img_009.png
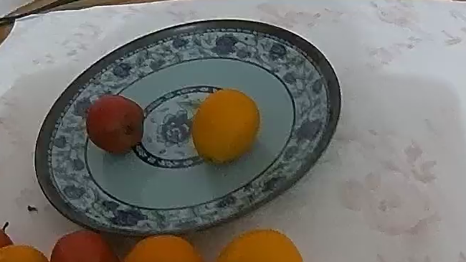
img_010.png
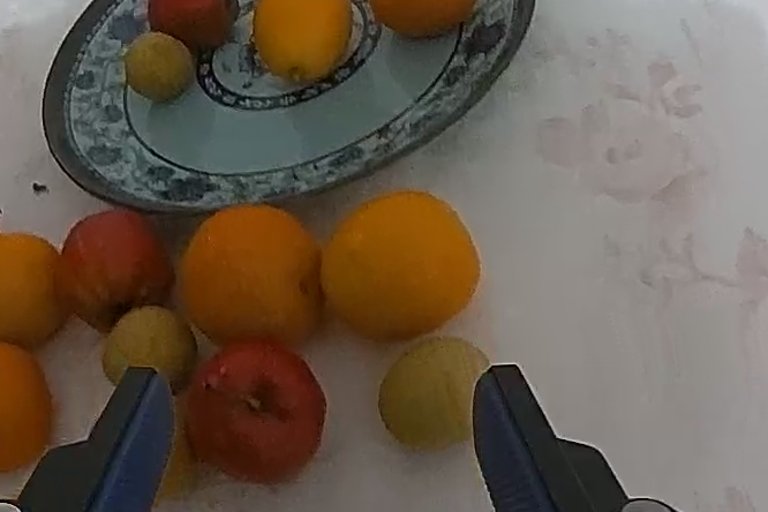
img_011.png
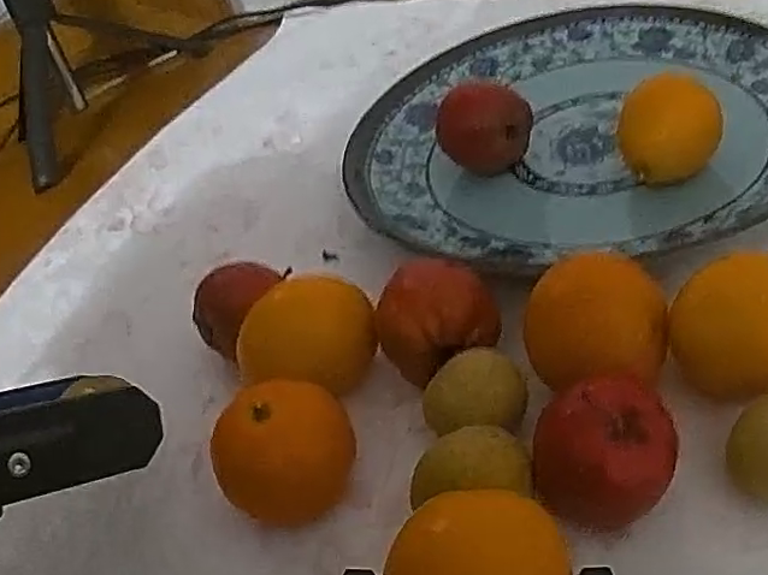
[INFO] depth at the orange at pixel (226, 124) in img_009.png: 21.0 centimetres
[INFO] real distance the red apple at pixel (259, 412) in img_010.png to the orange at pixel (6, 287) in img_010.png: 8.5 centimetres
